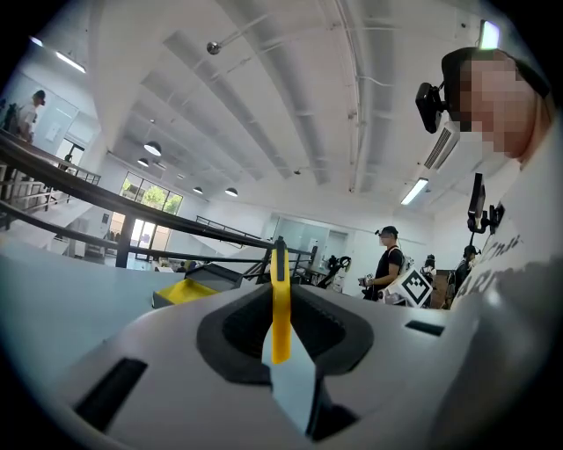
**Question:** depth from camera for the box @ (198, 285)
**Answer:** 494 millimetres

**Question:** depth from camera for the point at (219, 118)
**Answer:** 2888 millimetres

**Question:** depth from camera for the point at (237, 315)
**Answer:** 70 millimetres

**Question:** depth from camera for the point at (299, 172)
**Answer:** 3361 millimetres

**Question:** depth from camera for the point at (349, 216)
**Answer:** 4323 millimetres

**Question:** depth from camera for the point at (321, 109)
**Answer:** 2063 millimetres

